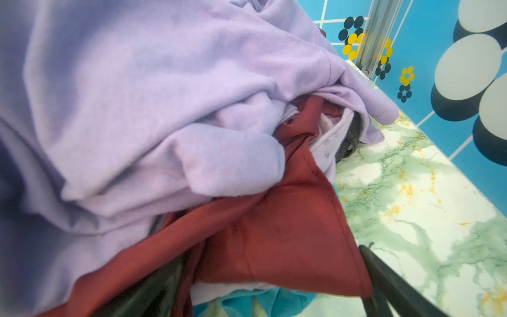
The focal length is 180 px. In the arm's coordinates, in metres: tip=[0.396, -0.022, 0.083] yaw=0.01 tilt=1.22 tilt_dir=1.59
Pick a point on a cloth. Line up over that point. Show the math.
Cloth: pixel (282, 303)
Where the gripper would land: (267, 281)
Gap right in the picture ≈ 0.011 m
Gap up in the picture ≈ -0.014 m
Picture right, in the arm's axes = (cos(yaw), sin(yaw)) = (cos(0.01), sin(0.01)) = (1.000, 0.010)
Picture up, in the arm's axes = (-sin(yaw), cos(yaw)) = (-0.010, 1.000)
Move = gap right × picture right + gap up × picture up = 0.011 × (1.000, 0.010) + (-0.014) × (-0.010, 1.000) = (0.011, -0.014) m
New position = tip + move = (0.396, -0.022) + (0.011, -0.014) = (0.407, -0.036) m
Distance to move = √(0.011² + (-0.014)²) = 0.018 m
Lined up before moving (within 0.02 m)? 0.018 < 0.02, so yes
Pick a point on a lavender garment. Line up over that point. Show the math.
Lavender garment: pixel (146, 93)
Where the gripper would land: (267, 281)
Gap right in the picture ≈ -0.043 m
Gap up in the picture ≈ 0.033 m
Picture right, in the arm's axes = (cos(yaw), sin(yaw)) = (cos(0.01), sin(0.01)) = (1.000, 0.010)
Picture up, in the arm's axes = (-sin(yaw), cos(yaw)) = (-0.010, 1.000)
Move = gap right × picture right + gap up × picture up = -0.043 × (1.000, 0.010) + 0.033 × (-0.010, 1.000) = (-0.043, 0.033) m
New position = tip + move = (0.396, -0.022) + (-0.043, 0.033) = (0.353, 0.011) m
Distance to move = √((-0.043)² + 0.033²) = 0.054 m
Lined up before moving (within 0.02 m)? 0.054 ≥ 0.02, so no
